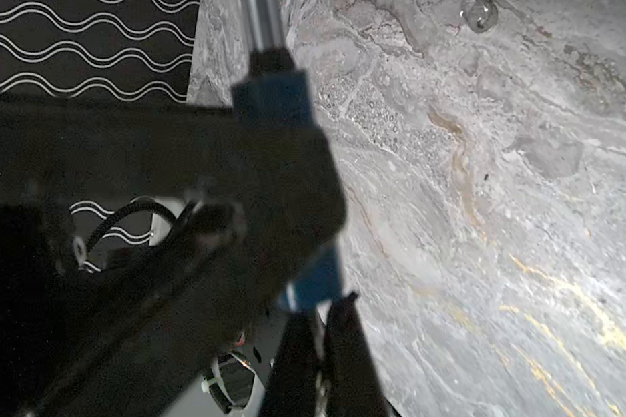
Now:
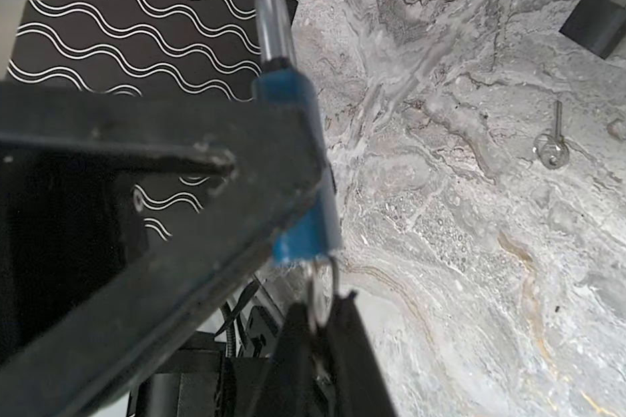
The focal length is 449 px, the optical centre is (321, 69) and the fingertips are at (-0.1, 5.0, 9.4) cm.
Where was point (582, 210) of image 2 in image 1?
[510, 72]
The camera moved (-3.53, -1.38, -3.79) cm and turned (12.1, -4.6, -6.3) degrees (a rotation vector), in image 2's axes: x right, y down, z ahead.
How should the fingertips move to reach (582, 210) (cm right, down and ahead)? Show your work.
Same point in image 1: (510, 72)
Lens distortion: small
With the camera's turn undone = (510, 72) rotated by (-12.1, 4.6, 6.3) degrees = (554, 195)
Disparity in x = 554 - 582 = -28 px
Pixels from centre = 554 - 321 = 233 px
Depth = (focal length * move right - pixels from centre * move ahead) / disparity = (449 * (-3.53) - 233 * (-3.79)) / (-28) = (-1584.97 - (-883.07)) / (-28) = -701.9 / (-28) = 25.1 cm
Right of the camera: about 14.6 cm
Down from the camera: about 7.4 cm
From the fingertips = (right, down, depth) - fingertips = (14.6, 7.4, 25.1) - (-0.1, 5.0, 9.4) = (14.7, 2.4, 15.7) cm
Would the fingertips close on that exact spot? no
